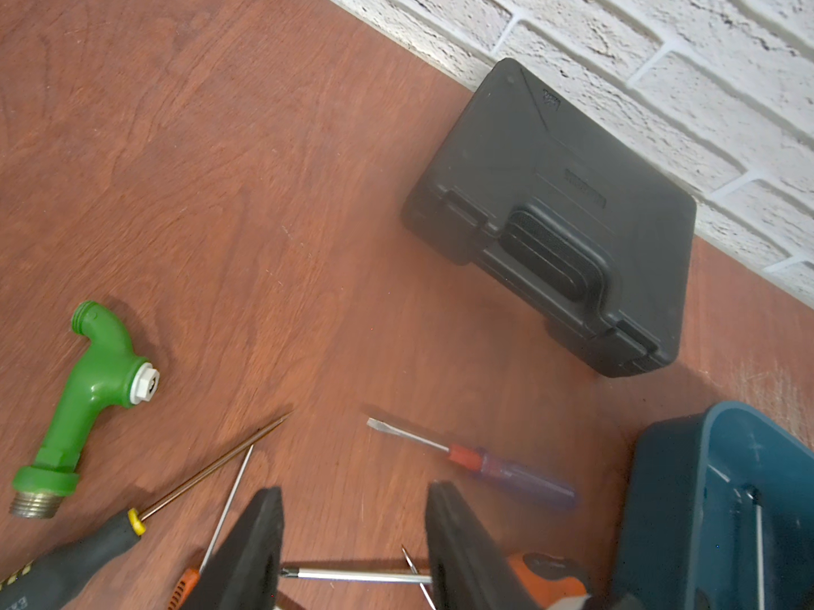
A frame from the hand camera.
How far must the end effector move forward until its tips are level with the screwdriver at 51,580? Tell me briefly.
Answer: 3.6 centimetres in the pointing direction.
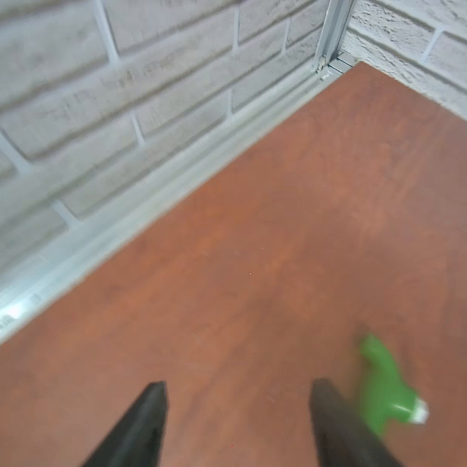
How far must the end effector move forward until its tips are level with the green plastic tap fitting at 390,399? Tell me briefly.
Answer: 6.8 centimetres in the pointing direction.
